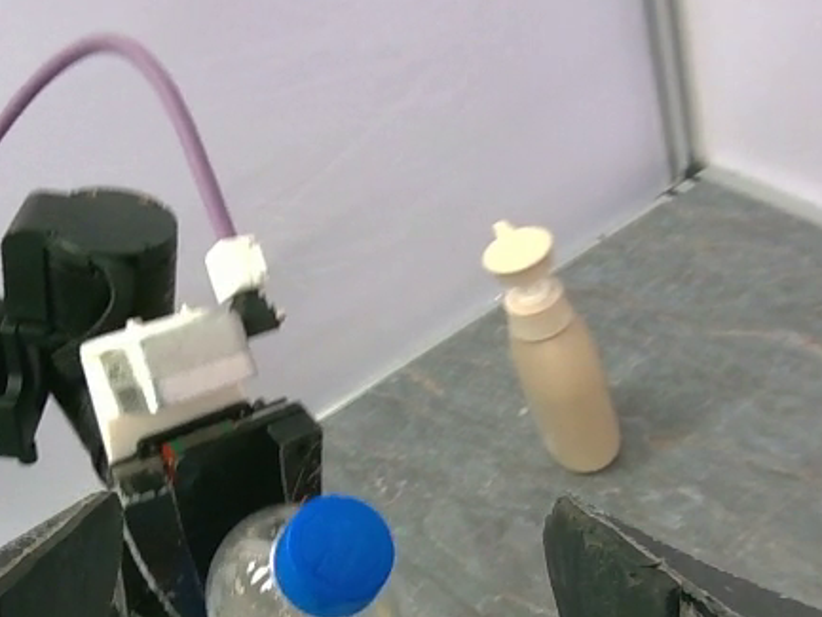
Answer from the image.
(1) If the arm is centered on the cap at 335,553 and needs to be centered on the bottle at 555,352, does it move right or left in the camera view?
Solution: right
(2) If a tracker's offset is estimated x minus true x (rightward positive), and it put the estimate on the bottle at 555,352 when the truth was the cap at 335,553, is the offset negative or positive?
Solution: positive
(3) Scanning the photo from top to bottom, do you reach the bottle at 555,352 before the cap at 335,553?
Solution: yes
